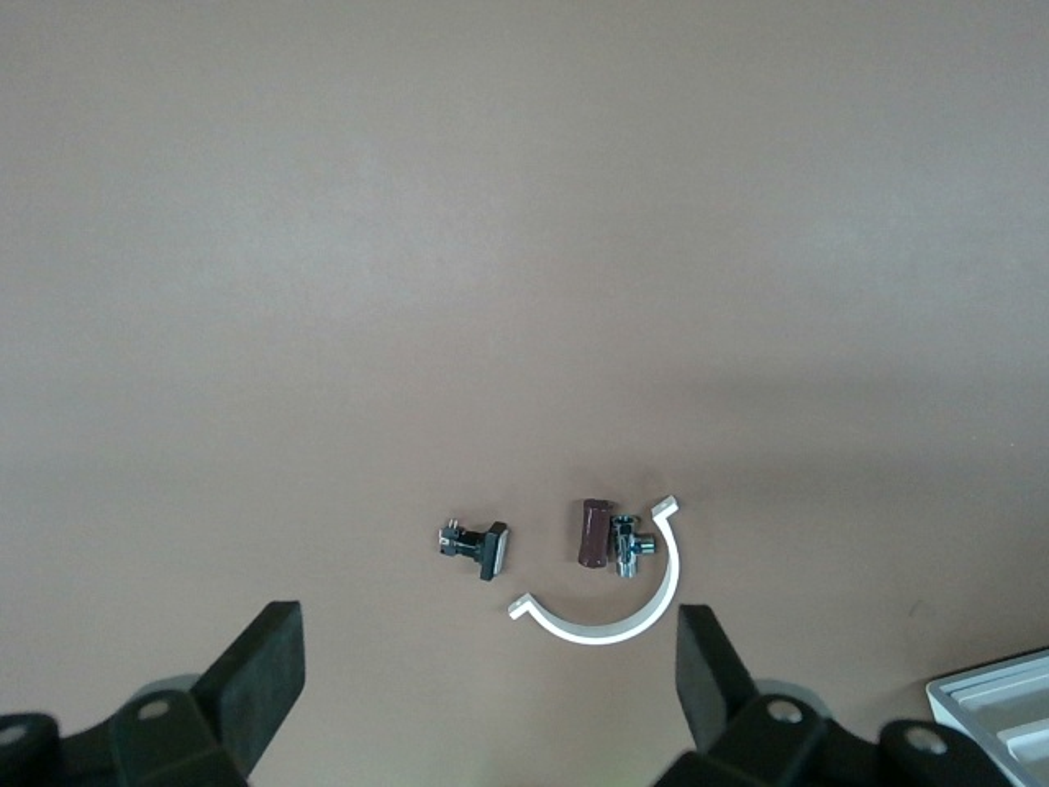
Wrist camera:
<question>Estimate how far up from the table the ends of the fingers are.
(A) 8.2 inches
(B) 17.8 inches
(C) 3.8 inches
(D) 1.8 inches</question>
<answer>B</answer>
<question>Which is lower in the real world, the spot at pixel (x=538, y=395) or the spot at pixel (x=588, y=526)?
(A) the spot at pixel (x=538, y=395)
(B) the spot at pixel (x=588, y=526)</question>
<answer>A</answer>
